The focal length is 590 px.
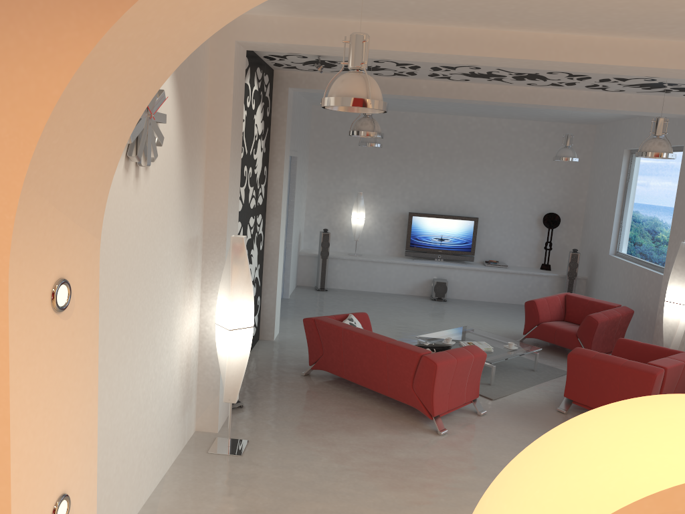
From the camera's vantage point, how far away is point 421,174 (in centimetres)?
1174

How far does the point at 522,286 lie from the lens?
37.2ft

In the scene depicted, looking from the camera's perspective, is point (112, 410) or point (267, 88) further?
point (267, 88)

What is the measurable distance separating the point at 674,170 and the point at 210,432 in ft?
24.0

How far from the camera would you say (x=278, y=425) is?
17.8 feet

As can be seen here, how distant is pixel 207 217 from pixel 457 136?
25.4 feet

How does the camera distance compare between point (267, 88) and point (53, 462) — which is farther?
point (267, 88)

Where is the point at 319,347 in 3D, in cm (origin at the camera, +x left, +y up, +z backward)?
(25, -99, -646)

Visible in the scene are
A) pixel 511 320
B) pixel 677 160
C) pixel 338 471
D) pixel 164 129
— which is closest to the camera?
pixel 164 129

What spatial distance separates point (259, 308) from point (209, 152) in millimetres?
3320

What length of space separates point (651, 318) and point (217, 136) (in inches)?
271

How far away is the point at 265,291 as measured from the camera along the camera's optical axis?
7.86 metres

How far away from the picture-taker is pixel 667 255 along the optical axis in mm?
7840

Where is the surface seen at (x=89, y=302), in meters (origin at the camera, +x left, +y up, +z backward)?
(0.84, -0.15, -1.96)

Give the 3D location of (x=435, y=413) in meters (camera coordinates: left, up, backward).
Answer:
(-0.86, -1.45, -5.52)

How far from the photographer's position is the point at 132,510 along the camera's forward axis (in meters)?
3.87

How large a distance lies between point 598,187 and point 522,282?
7.35 ft

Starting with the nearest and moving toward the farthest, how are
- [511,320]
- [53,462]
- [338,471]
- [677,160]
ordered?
1. [53,462]
2. [338,471]
3. [677,160]
4. [511,320]

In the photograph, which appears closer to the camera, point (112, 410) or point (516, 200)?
point (112, 410)

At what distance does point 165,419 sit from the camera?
438cm

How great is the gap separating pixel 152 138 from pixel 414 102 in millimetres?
7034

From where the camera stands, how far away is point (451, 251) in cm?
1169

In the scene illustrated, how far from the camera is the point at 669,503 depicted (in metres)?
1.49
